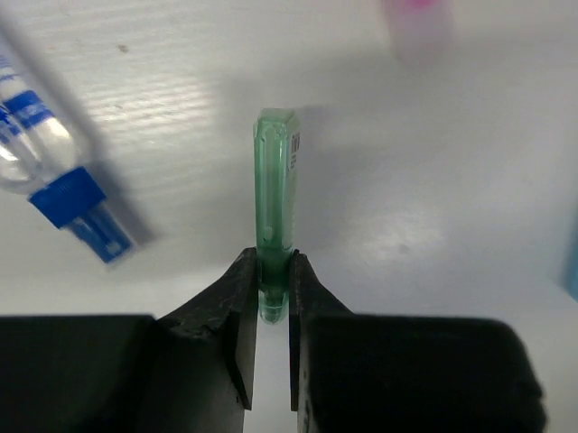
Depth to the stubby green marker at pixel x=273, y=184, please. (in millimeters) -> roughly 113mm
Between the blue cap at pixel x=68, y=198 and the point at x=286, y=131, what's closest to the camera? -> the point at x=286, y=131
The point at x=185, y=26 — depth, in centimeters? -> roughly 13.8cm
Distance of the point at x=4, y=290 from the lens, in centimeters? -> roughly 16.3cm
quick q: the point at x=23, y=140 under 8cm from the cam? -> no
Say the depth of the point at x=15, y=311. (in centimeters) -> roughly 16.7cm
